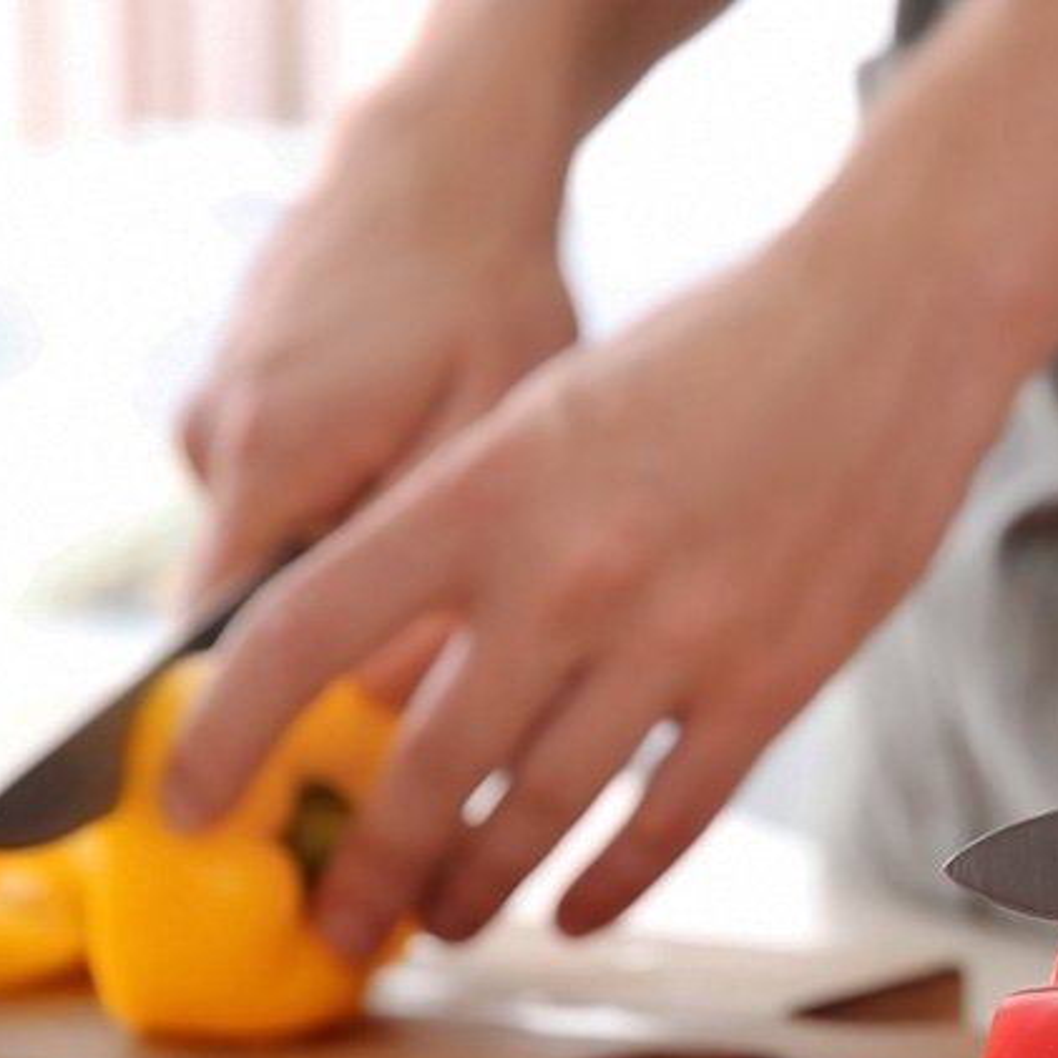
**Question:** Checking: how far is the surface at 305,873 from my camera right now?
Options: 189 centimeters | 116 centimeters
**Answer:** 116 centimeters

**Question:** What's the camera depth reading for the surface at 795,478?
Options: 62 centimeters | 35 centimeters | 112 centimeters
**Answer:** 112 centimeters

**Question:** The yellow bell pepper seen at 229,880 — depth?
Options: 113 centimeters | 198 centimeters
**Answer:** 113 centimeters

